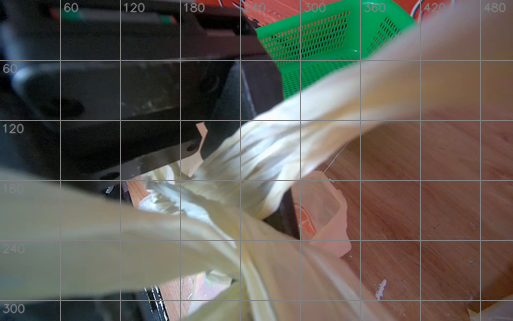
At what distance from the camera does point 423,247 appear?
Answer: 0.266 m
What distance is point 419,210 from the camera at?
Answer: 0.285 m
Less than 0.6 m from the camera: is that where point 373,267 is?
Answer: yep
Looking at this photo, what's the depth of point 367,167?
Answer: 0.329 m
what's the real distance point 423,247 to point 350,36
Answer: 0.421 m
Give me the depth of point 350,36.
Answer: 0.420 m
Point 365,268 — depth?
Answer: 0.270 m
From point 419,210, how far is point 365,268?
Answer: 0.124 m
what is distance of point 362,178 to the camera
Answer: 0.323 m
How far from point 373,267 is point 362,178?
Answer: 0.132 m
